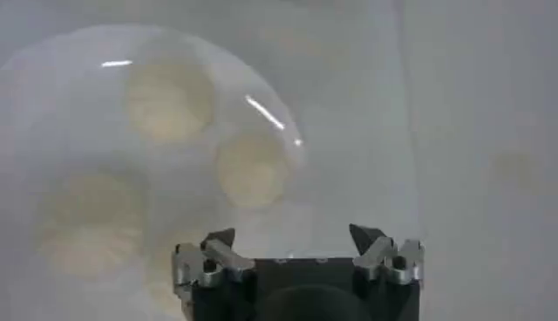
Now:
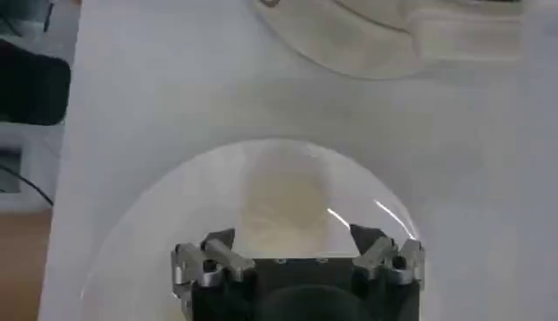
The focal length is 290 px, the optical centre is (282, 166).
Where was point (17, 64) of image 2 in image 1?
out of view
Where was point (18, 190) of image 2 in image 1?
out of view
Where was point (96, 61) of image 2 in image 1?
out of view
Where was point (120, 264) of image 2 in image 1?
out of view
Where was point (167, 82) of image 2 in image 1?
out of view
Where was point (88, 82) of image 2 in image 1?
out of view
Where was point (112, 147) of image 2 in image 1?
out of view
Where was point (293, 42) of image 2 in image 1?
out of view
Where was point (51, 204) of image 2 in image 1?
out of view
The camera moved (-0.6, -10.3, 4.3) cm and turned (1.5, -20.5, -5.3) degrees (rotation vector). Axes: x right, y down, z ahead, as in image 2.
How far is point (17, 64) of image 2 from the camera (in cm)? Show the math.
Same point in image 1: out of view, so can't triangulate
Depth by eye ≈ 67.1 cm
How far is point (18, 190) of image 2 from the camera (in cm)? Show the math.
Same point in image 1: out of view, so can't triangulate
Depth by eye ≈ 70.1 cm
